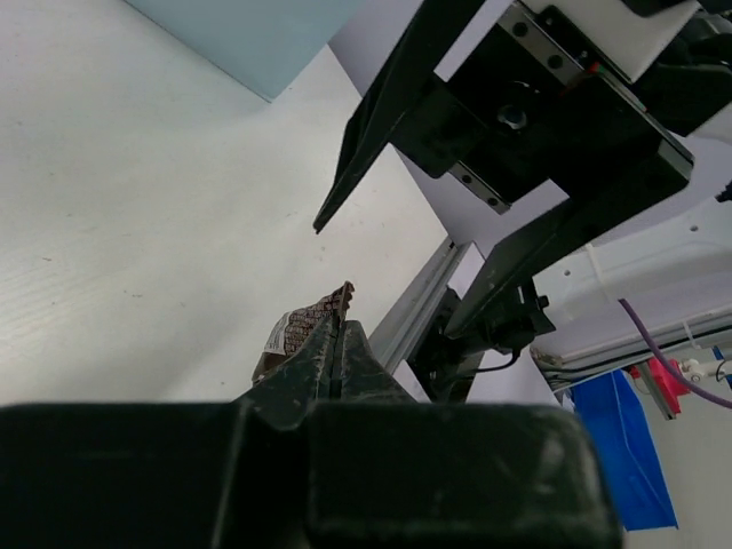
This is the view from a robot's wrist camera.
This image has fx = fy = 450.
**Question:** How far does the camera sit from the point at (727, 276) in mm? Use a full sentence.
**Answer:** By my estimate, the point at (727, 276) is 675 mm from the camera.

**Question:** The point at (397, 332) — depth in mm? Use a full sentence.
**Answer:** Measured from the camera, the point at (397, 332) is 528 mm away.

**Question:** So how far away from us is the point at (695, 80) in this picture in mm? Use a full sentence.
**Answer:** Looking through the camera, the point at (695, 80) is about 188 mm away.

